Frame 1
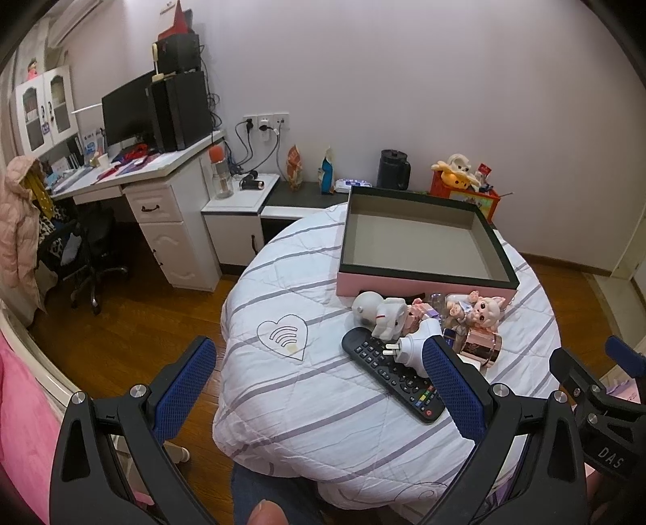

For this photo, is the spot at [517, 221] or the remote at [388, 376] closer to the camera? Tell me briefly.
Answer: Should be the remote at [388, 376].
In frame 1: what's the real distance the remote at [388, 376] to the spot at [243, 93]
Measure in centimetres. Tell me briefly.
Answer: Just about 131.9 centimetres.
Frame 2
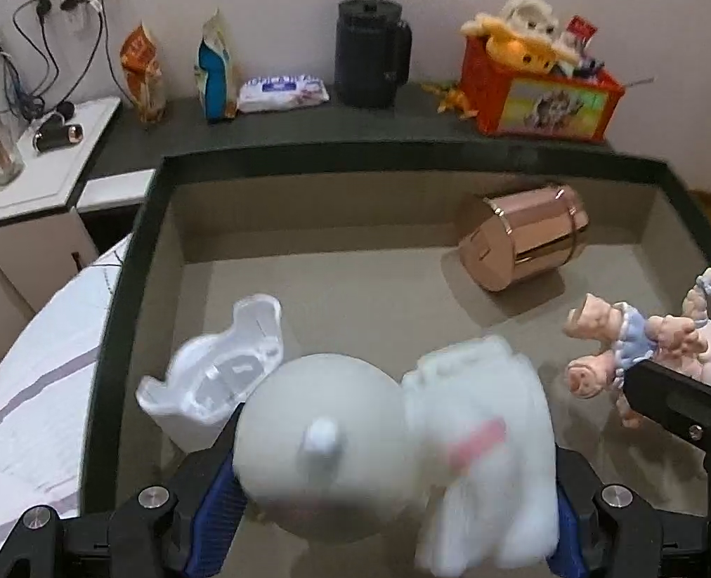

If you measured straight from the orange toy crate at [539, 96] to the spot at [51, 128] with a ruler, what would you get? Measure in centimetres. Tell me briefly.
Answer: It comes to 103.3 centimetres.
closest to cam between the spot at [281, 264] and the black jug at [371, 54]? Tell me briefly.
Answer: The spot at [281, 264] is nearer.
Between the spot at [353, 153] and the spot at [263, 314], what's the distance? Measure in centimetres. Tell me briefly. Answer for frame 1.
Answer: My estimate is 108.5 centimetres.
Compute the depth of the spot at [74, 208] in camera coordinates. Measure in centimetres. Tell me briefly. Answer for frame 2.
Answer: Its depth is about 67.9 centimetres.
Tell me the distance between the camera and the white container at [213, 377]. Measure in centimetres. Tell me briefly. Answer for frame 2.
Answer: It's roughly 12.1 centimetres from the lens.
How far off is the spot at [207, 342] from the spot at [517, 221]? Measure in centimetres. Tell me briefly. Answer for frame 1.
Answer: Approximately 179.3 centimetres.
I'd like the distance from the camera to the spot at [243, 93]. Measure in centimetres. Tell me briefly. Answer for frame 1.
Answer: 99.6 centimetres.
